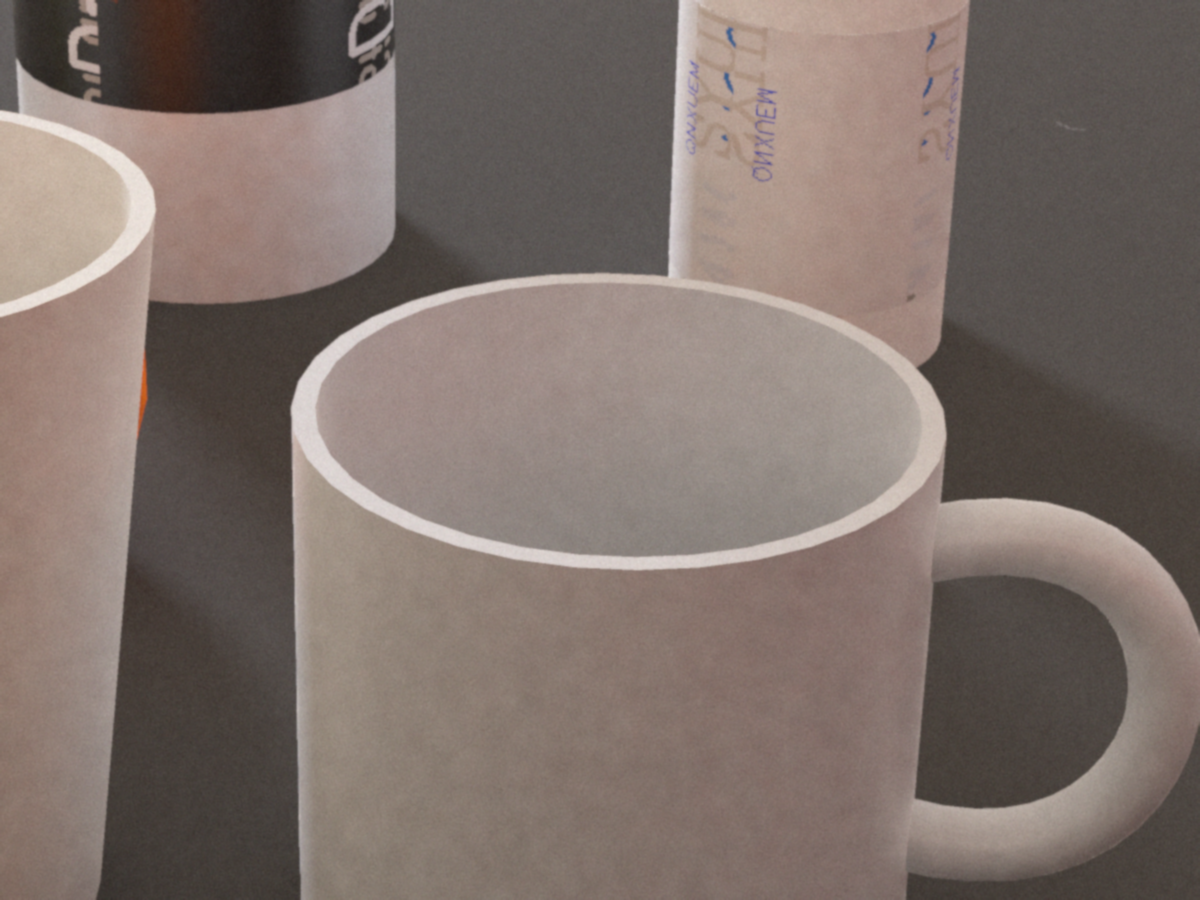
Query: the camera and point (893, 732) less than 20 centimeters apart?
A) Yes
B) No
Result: B)
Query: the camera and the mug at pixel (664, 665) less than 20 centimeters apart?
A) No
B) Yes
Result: A)
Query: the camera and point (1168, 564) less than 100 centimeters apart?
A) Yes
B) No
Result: A)
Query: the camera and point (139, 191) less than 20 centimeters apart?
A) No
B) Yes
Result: A)
